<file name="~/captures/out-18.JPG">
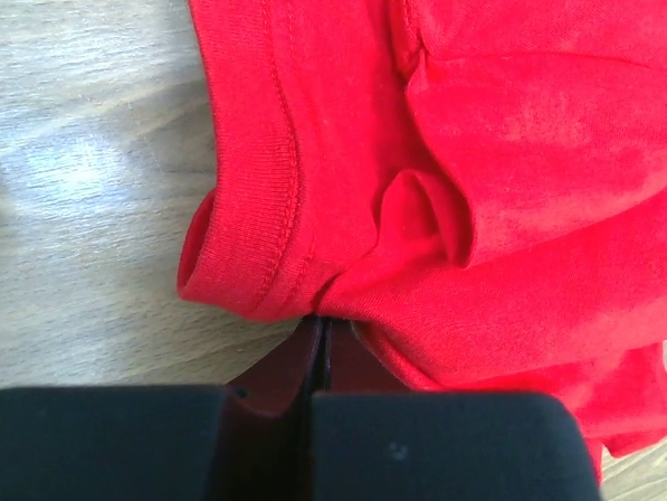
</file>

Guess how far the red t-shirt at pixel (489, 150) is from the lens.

Approximately 123 mm.

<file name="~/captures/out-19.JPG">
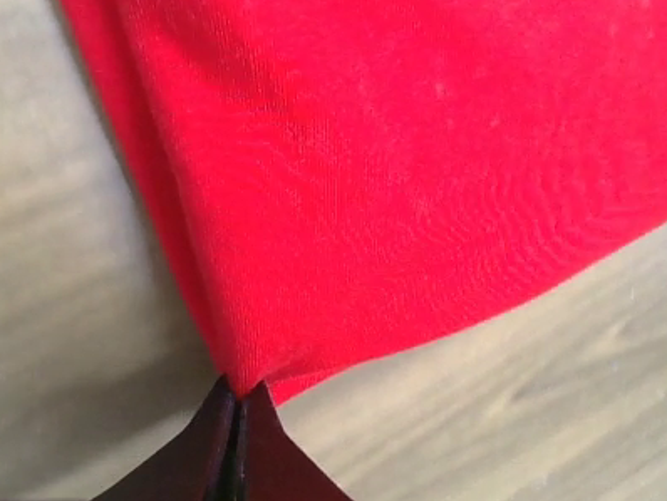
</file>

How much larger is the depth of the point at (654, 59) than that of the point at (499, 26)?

Approximately 30 mm.

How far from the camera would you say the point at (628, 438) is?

Approximately 258 mm.

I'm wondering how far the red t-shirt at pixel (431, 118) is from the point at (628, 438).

Approximately 172 mm.

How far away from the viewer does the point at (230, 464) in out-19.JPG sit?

Approximately 96 mm.

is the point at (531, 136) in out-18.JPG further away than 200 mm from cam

No.

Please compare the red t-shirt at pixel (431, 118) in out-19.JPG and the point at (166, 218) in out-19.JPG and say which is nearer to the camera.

The point at (166, 218) in out-19.JPG.

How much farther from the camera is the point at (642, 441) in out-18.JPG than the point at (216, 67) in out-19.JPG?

45 mm.

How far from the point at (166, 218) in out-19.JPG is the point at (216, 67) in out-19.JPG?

Approximately 31 mm.

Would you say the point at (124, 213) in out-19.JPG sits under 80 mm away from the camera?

No.

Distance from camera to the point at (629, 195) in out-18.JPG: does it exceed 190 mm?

No.

